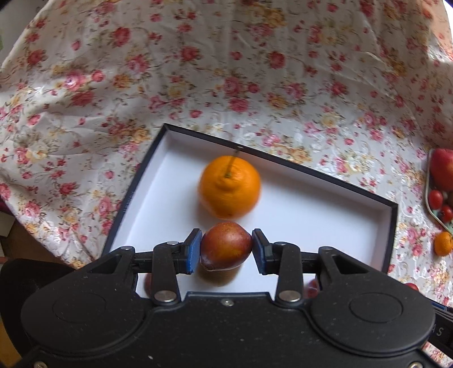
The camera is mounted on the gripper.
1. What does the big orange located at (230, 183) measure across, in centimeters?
About 6 cm, judging by the image.
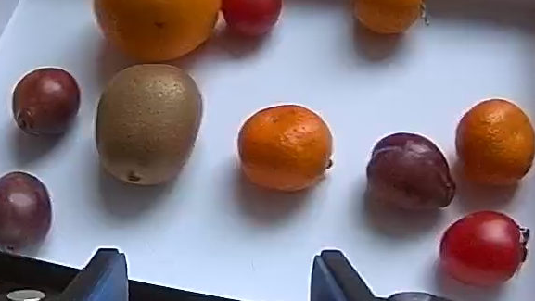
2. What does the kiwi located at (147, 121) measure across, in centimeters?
About 5 cm, judging by the image.
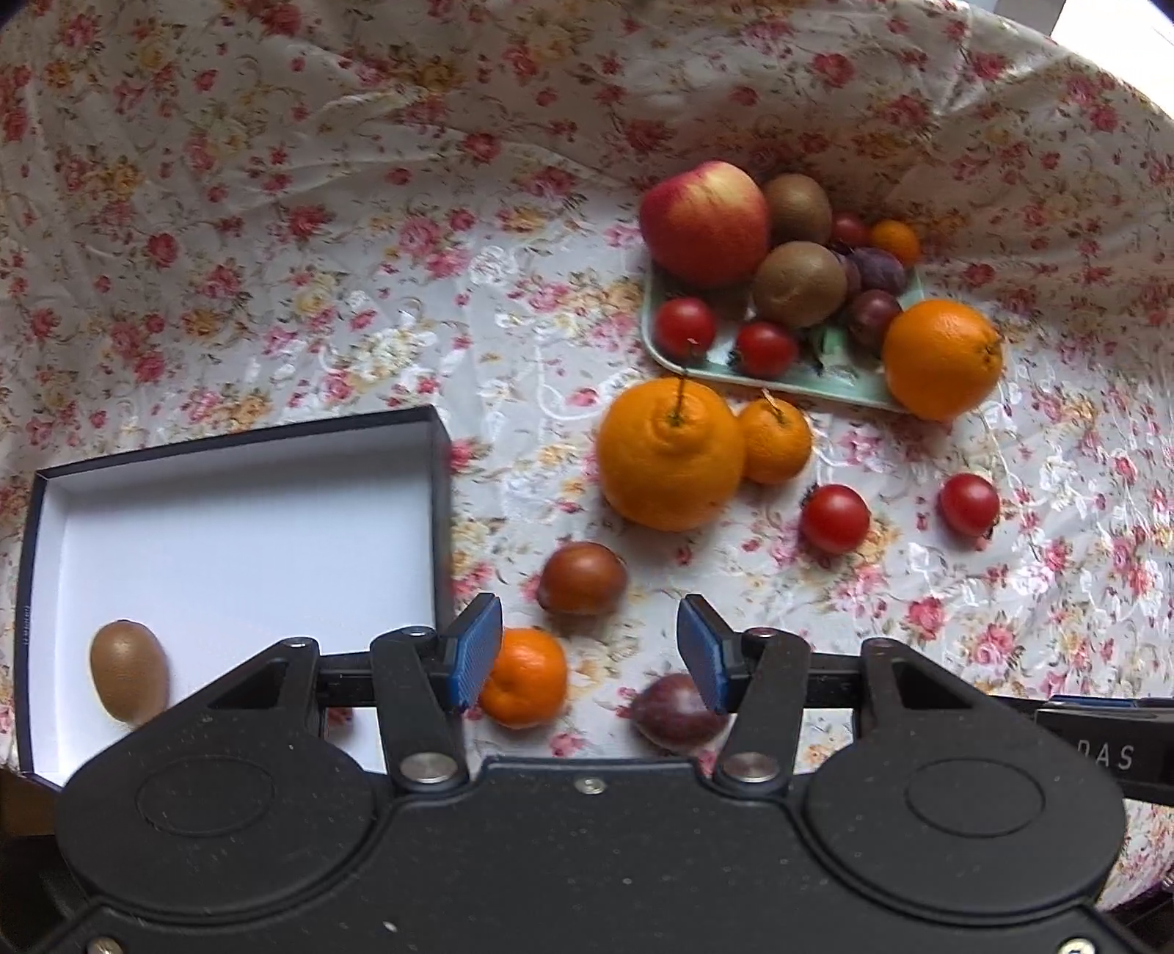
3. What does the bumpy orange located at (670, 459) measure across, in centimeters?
About 6 cm, judging by the image.
